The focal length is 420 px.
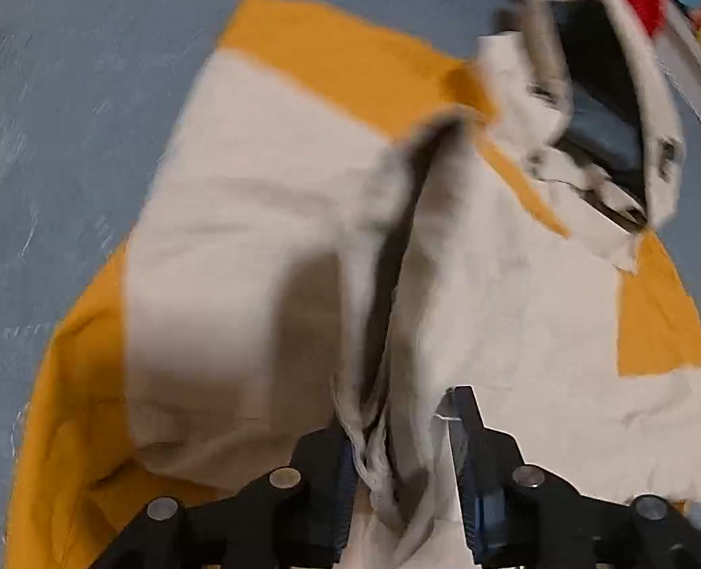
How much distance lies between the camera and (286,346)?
17.1 centimetres

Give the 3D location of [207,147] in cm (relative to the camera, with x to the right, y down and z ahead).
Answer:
(-6.9, -6.4, 18.1)

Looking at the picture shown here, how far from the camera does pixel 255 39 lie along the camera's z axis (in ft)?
0.687

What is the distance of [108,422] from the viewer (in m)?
0.135

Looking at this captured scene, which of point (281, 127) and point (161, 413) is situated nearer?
point (161, 413)

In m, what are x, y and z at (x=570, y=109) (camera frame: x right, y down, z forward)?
(0.185, -0.154, 0.299)

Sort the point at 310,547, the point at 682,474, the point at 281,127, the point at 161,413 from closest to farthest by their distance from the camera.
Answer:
the point at 310,547 → the point at 161,413 → the point at 281,127 → the point at 682,474

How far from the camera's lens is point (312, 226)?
0.190 meters

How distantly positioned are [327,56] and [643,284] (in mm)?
367

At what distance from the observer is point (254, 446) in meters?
0.154

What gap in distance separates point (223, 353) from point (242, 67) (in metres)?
0.151

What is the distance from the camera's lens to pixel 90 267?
168mm

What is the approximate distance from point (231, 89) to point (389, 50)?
12.9cm

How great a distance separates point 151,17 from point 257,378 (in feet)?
0.795

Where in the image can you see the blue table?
(40, 56)

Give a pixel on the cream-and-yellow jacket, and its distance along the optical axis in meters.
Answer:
(289, 210), 0.188 meters

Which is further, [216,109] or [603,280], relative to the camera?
[603,280]

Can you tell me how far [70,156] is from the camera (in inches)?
6.86

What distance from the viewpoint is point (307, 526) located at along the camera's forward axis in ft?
0.229
